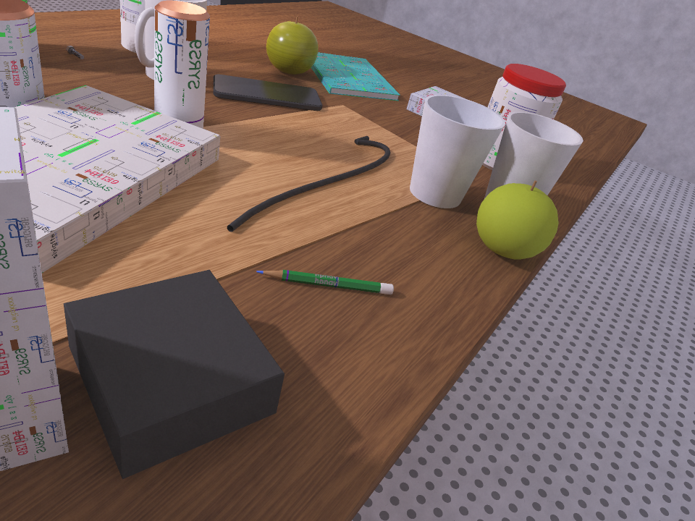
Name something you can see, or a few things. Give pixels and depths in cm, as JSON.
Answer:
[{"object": "can", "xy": [180, 60], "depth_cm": 53.4}]

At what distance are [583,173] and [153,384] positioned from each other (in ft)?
2.32

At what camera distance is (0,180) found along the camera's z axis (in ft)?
0.60

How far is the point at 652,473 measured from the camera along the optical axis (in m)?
1.17

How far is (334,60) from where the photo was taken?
3.080 ft

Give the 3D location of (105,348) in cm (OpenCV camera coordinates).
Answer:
(-13.5, 4.9, 29.5)

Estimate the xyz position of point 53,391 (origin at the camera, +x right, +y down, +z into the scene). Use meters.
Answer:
(-0.140, 0.063, 0.252)

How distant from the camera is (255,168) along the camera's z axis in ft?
1.89

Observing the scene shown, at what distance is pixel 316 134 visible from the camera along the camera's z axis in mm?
685

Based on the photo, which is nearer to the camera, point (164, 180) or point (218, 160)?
point (164, 180)

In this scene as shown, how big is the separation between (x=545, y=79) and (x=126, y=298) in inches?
22.42

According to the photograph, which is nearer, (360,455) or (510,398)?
(360,455)

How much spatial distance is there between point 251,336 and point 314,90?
1.811ft

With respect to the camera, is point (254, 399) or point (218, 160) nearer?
point (254, 399)

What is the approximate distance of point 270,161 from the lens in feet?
1.96

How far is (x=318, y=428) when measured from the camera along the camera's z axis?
12.98 inches

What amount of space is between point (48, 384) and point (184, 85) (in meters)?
0.39

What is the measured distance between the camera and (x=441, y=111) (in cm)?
59.9
